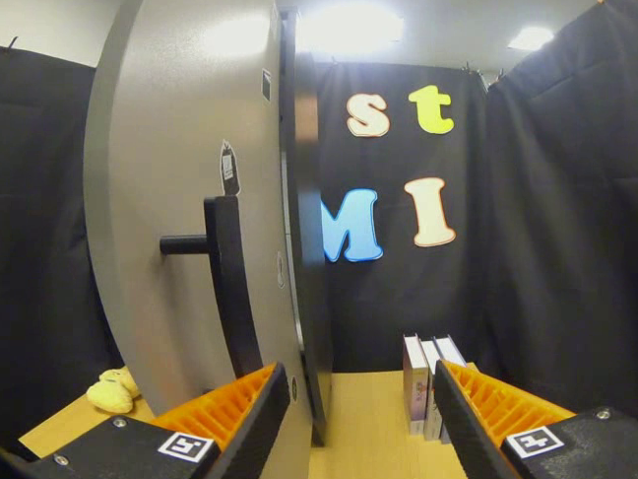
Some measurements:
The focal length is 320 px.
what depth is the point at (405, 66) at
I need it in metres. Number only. 1.292
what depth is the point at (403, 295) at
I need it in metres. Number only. 1.196
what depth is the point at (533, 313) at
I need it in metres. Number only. 0.868
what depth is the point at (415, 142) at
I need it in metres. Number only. 1.261
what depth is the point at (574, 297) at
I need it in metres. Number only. 0.702
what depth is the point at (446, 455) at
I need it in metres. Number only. 0.456
